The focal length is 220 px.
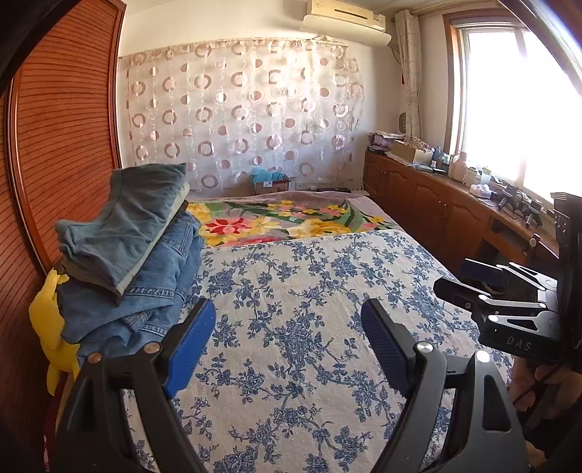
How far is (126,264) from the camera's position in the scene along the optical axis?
0.627 ft

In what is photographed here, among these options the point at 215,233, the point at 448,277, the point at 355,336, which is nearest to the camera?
the point at 355,336

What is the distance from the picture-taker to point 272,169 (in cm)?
203.5

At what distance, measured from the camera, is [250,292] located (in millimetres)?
352

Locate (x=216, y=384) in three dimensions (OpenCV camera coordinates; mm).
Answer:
(-85, 167, 213)

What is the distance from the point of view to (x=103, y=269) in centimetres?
16.9

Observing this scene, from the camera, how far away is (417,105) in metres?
1.564

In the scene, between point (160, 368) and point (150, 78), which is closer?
point (160, 368)

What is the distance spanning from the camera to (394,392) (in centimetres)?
20.0

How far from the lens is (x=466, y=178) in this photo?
1206 mm

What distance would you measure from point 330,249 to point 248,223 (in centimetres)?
74.8

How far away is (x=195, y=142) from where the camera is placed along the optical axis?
173.2cm

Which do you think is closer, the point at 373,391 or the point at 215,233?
the point at 373,391

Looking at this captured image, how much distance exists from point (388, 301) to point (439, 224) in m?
1.337

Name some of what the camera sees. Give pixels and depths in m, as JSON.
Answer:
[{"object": "bed", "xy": [298, 328], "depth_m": 0.294}]

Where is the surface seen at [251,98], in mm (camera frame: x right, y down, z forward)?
(-328, -1246, 1650)

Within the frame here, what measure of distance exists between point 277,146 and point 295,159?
21.3cm

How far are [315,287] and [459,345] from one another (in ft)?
0.865
